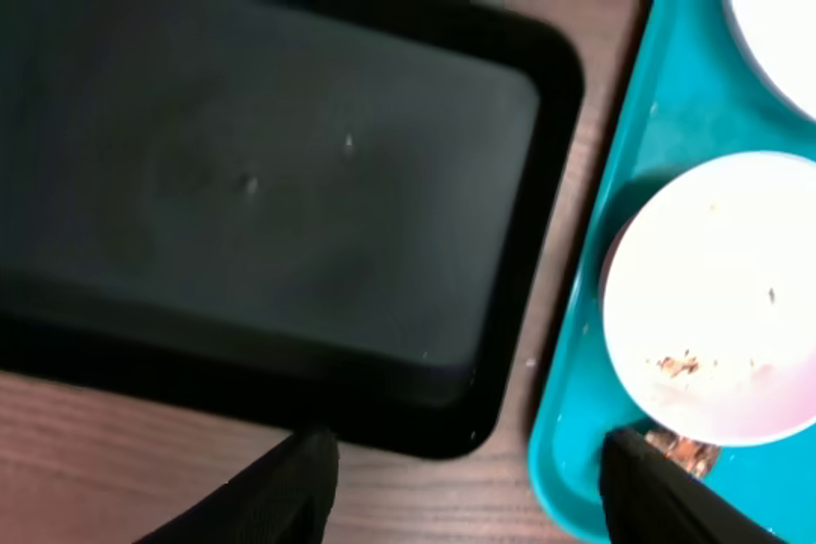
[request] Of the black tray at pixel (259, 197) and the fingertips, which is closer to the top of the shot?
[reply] The black tray at pixel (259, 197).
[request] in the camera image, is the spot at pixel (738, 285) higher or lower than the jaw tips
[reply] Higher.
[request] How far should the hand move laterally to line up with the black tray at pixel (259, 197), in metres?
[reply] Left 0.10m.
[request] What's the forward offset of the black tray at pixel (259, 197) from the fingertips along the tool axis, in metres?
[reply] 0.15m.
